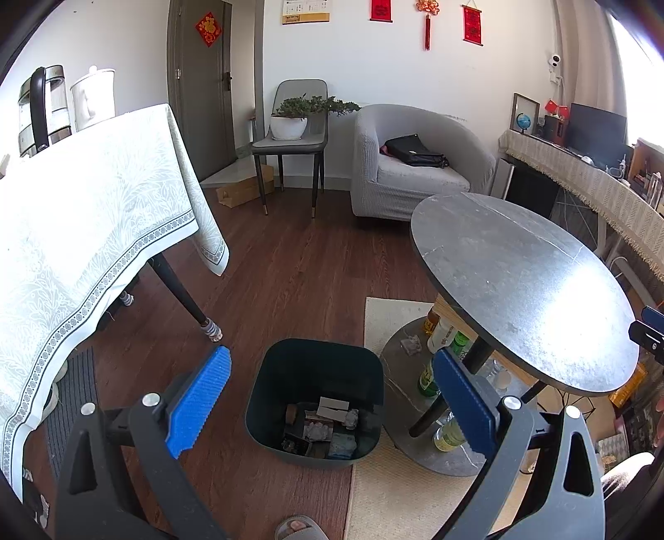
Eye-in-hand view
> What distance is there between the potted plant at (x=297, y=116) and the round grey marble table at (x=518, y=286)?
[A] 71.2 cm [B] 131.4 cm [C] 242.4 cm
B
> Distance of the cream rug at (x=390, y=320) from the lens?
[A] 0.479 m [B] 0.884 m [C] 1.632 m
B
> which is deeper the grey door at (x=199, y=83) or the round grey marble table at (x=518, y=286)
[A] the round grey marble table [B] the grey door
B
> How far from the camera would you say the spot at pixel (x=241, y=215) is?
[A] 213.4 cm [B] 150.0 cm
B
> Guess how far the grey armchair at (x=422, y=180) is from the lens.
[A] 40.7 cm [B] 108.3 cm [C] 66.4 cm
B
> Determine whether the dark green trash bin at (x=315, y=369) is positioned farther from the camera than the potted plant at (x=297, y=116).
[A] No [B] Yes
A
